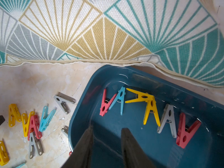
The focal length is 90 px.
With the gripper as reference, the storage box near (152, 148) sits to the right.
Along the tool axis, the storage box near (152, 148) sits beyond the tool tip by 5.0cm.
